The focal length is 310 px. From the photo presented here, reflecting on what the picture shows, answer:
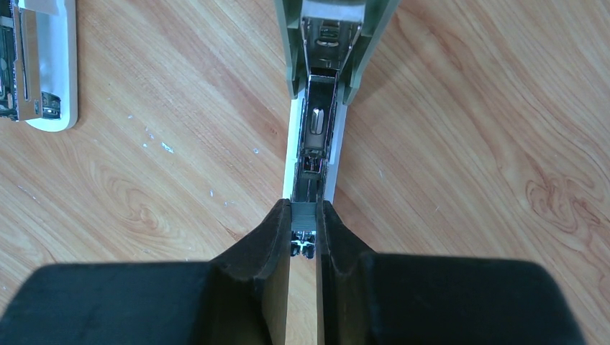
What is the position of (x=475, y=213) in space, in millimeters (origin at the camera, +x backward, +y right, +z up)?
(-187, 106, -26)

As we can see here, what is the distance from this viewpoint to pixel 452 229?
0.191 metres

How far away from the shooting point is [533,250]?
19.3cm

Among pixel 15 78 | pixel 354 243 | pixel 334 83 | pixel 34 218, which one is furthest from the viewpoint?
pixel 34 218

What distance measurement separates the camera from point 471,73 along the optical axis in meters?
0.163

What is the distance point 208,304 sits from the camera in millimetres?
37

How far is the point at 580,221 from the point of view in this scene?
0.607ft

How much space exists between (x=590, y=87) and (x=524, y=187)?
0.061 metres

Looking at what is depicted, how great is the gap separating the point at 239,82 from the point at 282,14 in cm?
9.1

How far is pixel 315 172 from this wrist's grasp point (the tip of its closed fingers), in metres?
0.021

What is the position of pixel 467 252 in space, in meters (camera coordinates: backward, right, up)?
(-0.196, 0.106, -0.052)

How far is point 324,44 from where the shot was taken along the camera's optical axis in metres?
0.101

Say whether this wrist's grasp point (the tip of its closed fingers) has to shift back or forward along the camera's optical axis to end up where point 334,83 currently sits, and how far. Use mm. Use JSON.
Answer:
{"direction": "back", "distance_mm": 25}

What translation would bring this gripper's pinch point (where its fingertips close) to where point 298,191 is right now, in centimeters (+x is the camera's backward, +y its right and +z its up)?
(-0.3, 0.4, 0.8)

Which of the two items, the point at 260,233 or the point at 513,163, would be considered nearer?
the point at 260,233

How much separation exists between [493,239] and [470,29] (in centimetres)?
12.6

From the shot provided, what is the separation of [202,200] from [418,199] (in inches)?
5.24

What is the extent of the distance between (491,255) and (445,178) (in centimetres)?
6.3

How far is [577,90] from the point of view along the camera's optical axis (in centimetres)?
16.3

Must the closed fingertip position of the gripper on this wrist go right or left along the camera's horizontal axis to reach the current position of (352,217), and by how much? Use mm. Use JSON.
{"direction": "right", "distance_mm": 38}

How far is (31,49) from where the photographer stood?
150 mm

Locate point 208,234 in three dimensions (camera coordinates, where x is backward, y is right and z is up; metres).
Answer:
(-0.201, -0.061, -0.042)

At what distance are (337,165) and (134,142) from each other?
0.401ft

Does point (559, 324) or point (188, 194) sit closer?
point (559, 324)

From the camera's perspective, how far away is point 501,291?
3.2cm

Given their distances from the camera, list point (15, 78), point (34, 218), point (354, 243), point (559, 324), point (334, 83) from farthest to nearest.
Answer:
point (34, 218)
point (15, 78)
point (334, 83)
point (354, 243)
point (559, 324)
